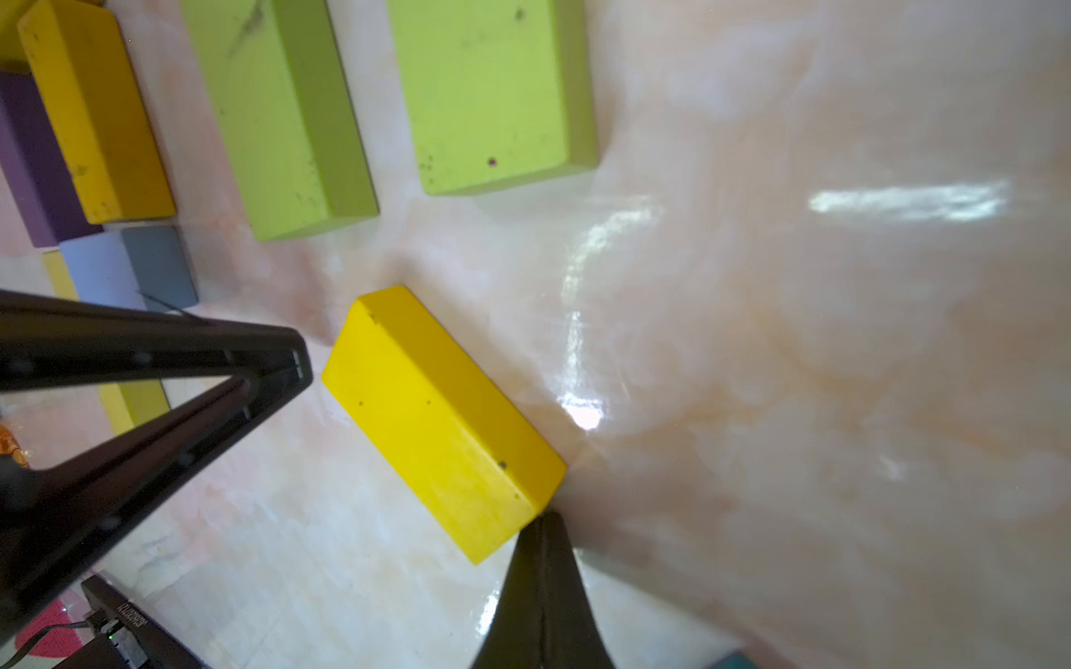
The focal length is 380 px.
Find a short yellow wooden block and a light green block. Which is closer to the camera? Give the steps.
Short yellow wooden block: at (135, 400), depth ≈ 17.4 cm
Light green block: at (265, 49), depth ≈ 8.0 cm
Depths: 8.0 < 17.4
Answer: light green block
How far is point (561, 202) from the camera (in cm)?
7.6
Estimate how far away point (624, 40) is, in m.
0.064
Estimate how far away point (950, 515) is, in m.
0.061
